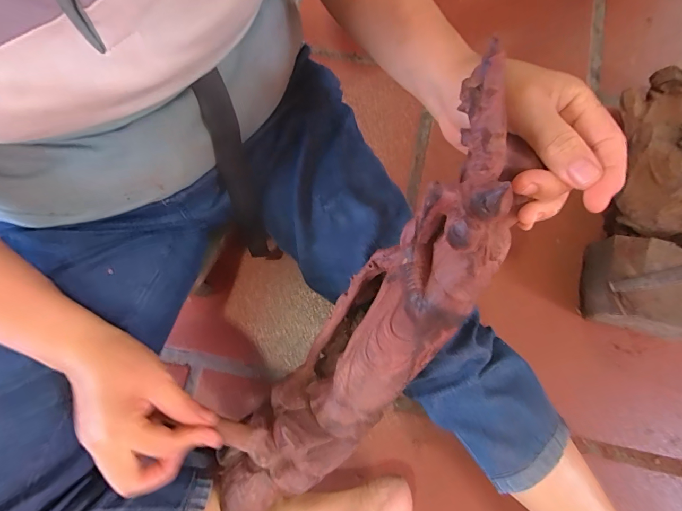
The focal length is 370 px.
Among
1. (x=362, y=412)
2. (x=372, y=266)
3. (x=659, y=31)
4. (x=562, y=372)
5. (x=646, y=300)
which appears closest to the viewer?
(x=372, y=266)

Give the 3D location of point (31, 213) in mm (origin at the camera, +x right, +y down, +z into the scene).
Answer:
(-266, -37, 342)

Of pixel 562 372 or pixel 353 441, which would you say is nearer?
pixel 353 441

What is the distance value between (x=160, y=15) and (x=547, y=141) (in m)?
0.225

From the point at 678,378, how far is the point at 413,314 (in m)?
0.456

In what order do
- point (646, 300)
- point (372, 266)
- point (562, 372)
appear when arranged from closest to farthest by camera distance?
point (372, 266) < point (646, 300) < point (562, 372)

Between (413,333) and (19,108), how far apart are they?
26.6 cm

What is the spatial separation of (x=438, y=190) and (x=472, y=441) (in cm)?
29.9

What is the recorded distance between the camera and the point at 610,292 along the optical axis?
16.36 inches

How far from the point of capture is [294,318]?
532 millimetres

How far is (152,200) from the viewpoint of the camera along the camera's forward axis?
335mm

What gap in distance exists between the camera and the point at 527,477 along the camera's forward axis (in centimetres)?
37.4

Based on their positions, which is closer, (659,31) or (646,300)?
(646,300)

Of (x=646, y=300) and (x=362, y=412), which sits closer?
(x=362, y=412)

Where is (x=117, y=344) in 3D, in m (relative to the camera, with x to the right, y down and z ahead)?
(-0.180, 0.072, 0.317)

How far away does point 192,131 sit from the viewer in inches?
12.05

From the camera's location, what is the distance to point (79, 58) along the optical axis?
202 millimetres

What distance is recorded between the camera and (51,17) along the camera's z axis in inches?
7.27

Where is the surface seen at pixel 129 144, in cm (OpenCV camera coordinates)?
(-15.9, -8.5, 29.3)

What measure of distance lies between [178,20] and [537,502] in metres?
0.536

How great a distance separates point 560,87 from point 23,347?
0.411 metres

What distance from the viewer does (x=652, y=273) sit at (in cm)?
41.5

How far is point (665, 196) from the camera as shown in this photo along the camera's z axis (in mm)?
438
